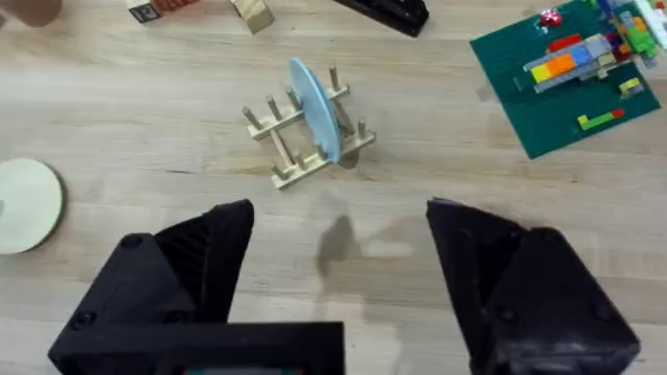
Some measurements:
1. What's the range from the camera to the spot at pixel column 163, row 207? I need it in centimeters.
Roughly 45.2 cm
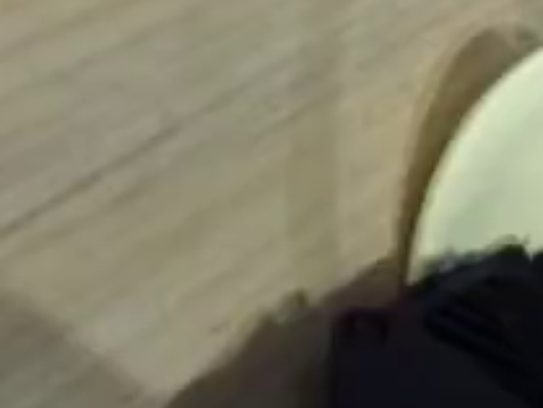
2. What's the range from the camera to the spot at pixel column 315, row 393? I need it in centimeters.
Roughly 17.0 cm
